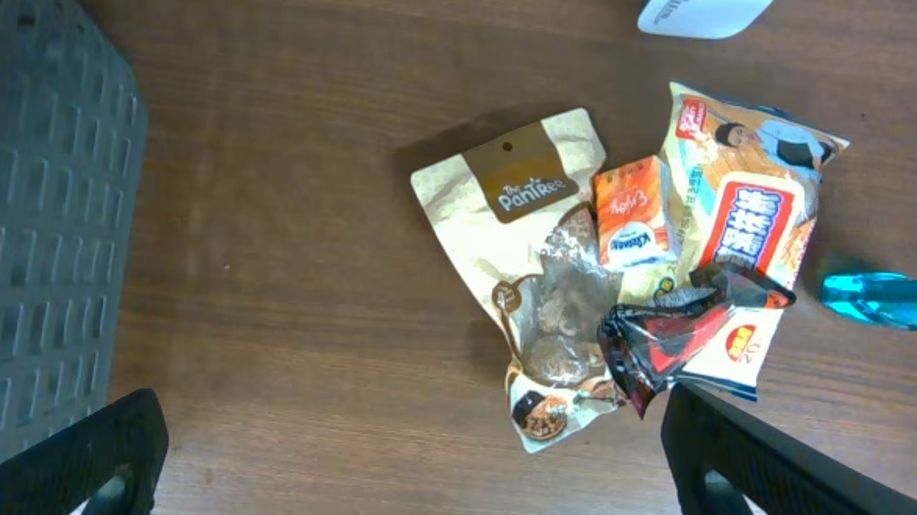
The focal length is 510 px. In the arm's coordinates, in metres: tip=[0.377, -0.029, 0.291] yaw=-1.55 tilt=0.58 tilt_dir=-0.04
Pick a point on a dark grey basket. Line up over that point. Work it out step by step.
Dark grey basket: at (30, 106)
Spot straight below the gripper: (400, 326)
Offset right in the picture ≈ -0.188 m
Offset up in the picture ≈ 0.116 m
Picture right, in the arm's axes = (cos(yaw), sin(yaw)) = (cos(-1.55), sin(-1.55)) = (0.021, -1.000)
Picture up, in the arm's axes = (-sin(yaw), cos(yaw)) = (1.000, 0.021)
Move = offset right · picture right + offset up · picture up = -0.188 · (0.021, -1.000) + 0.116 · (1.000, 0.021) = (0.112, 0.190) m
Target = tip + move = (0.377, -0.029) + (0.112, 0.190) = (0.489, 0.161) m
Distance to move = √(0.112² + 0.190²) = 0.221 m
Lined up before the move (within 0.02 m)? 0.221 ≥ 0.02, so no
